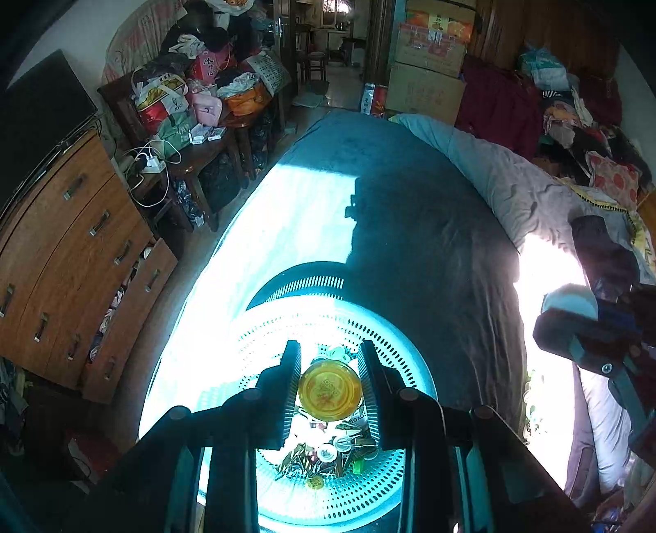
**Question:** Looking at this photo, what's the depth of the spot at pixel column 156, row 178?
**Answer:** Approx. 0.849 meters.

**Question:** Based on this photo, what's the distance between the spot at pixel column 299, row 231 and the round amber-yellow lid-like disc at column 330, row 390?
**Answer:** Approx. 0.527 meters.

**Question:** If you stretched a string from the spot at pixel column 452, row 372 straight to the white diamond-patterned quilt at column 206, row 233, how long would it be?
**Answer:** No white diamond-patterned quilt in this image.

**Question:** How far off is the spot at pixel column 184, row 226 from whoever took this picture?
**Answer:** Approx. 1.190 meters.

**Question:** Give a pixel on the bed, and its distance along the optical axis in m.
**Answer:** column 410, row 205, 0.668 meters

